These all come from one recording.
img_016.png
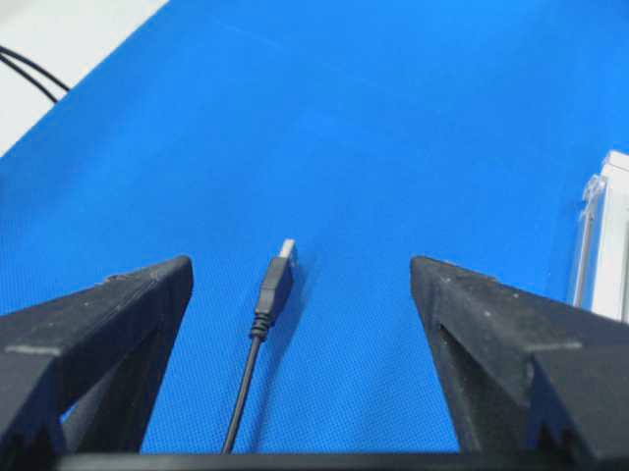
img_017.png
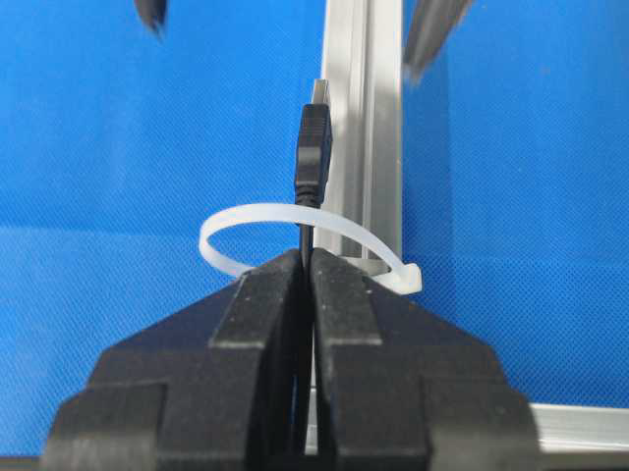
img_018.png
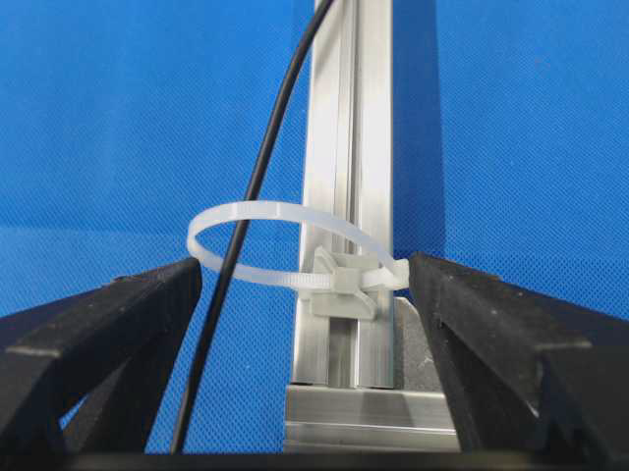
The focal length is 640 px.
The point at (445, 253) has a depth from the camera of 226 mm.
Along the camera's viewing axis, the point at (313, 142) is 216 mm out.
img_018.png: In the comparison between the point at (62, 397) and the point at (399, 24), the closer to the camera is the point at (62, 397).
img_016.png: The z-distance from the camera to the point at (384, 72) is 364 mm.
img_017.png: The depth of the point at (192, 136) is 249 mm.
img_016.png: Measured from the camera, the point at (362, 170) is 314 mm away.
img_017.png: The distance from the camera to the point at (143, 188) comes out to 239 mm.
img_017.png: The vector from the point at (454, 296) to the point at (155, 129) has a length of 130 mm.
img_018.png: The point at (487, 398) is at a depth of 122 mm.
